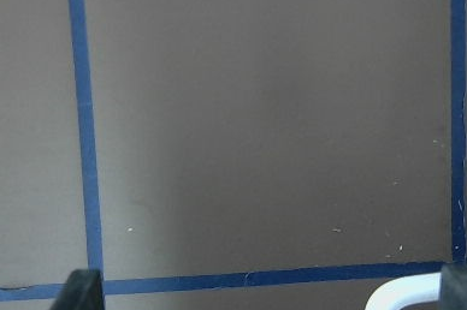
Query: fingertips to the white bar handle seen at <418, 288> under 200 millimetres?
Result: yes
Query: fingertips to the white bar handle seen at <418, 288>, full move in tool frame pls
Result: right 63 millimetres, down 36 millimetres and forward 63 millimetres
